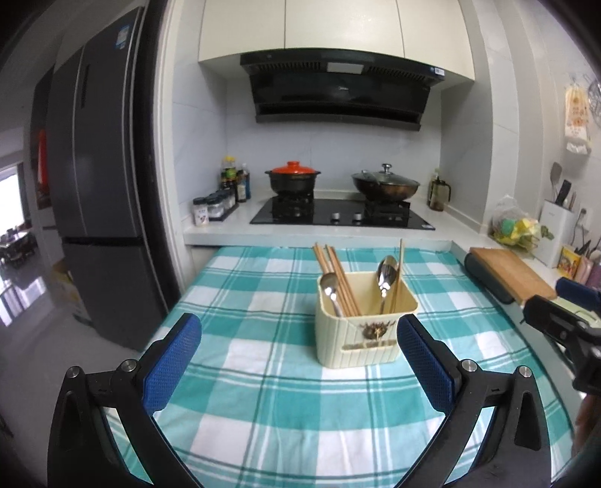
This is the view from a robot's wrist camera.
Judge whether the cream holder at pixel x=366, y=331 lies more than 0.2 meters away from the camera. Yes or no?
yes
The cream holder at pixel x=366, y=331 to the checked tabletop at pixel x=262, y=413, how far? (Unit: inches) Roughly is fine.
8 inches
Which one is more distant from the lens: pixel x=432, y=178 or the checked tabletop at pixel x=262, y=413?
pixel x=432, y=178
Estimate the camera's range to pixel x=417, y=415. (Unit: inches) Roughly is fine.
10 inches
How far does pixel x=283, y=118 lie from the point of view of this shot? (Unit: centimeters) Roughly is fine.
108 centimeters
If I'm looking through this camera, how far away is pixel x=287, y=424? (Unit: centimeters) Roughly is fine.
26 centimeters
